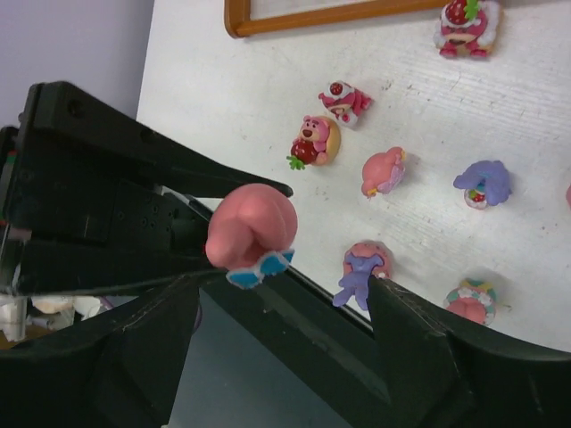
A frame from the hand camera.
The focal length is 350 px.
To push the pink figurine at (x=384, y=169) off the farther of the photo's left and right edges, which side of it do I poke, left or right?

Right

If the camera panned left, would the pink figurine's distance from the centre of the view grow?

Yes

